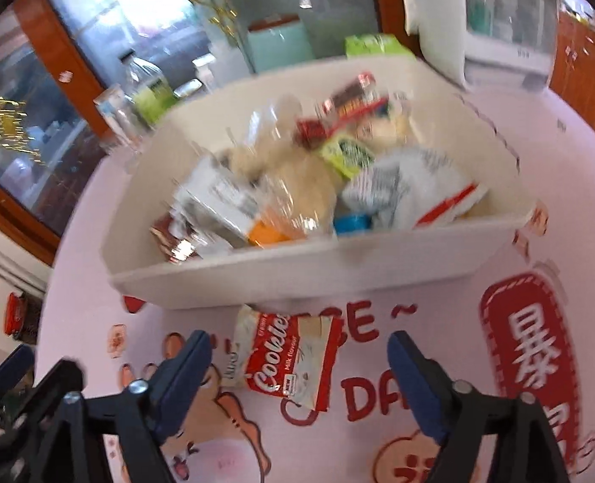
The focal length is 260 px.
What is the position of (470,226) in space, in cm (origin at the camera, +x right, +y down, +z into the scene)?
(8.7, -1.0, 10.9)

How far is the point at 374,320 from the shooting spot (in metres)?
0.180

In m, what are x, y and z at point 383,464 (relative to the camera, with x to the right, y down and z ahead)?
(0.060, 0.151, 0.121)

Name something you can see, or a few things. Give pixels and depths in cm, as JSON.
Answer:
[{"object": "counter", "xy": [446, 352], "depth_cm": 15.3}, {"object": "cookie packet", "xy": [287, 359], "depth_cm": 16.5}]

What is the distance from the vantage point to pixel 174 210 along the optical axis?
21.2 cm

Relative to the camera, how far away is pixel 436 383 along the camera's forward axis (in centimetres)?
6.4

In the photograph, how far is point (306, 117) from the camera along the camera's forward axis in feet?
1.004

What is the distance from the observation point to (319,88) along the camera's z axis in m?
0.272

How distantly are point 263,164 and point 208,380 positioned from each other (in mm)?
180

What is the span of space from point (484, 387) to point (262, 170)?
0.784 ft

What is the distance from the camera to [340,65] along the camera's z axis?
0.806ft

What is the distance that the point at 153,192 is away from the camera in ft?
0.799

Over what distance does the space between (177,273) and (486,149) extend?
0.228m

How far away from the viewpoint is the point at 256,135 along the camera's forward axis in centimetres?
19.6

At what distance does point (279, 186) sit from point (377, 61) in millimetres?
210

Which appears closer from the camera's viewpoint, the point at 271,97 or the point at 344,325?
the point at 344,325

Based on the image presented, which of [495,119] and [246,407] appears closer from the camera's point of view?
[246,407]

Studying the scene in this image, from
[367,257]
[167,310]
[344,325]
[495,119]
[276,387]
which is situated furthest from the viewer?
[495,119]
